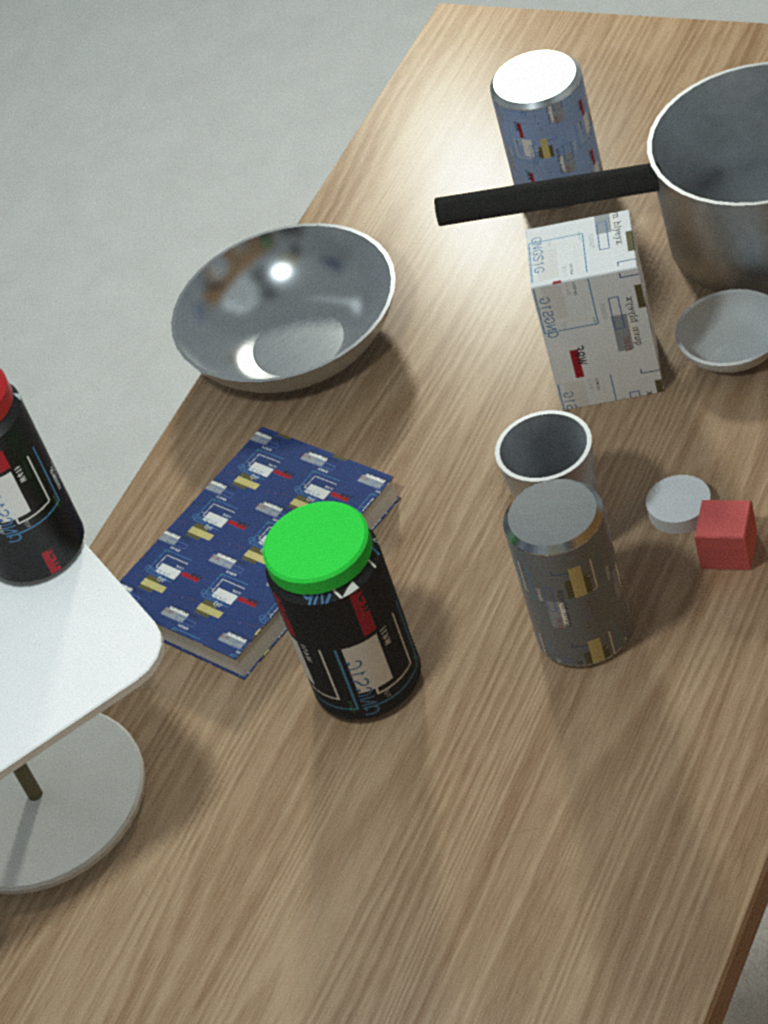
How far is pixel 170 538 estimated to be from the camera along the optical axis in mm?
1707

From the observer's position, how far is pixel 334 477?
1709mm

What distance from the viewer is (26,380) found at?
3096mm

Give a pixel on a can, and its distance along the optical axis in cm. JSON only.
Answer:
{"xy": [568, 571], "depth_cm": 148.9}

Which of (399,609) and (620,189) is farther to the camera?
(620,189)

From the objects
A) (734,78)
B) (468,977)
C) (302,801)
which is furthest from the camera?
(734,78)

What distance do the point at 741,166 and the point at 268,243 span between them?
387 mm

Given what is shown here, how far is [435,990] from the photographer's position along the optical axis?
1417 mm

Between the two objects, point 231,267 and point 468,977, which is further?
point 231,267

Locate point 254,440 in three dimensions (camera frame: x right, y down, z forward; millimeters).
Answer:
(-98, -54, 1757)

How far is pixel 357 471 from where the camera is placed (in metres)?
1.708

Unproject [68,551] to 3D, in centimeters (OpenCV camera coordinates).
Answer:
(-20.4, 2.6, 149.9)

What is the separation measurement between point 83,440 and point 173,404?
0.408 feet

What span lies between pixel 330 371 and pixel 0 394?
1.335ft

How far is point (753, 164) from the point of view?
186.8 centimetres

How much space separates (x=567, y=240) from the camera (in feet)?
5.484

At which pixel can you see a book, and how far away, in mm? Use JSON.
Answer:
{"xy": [224, 542], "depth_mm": 1691}

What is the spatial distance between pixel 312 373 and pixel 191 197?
1578 mm

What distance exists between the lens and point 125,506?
1777 millimetres
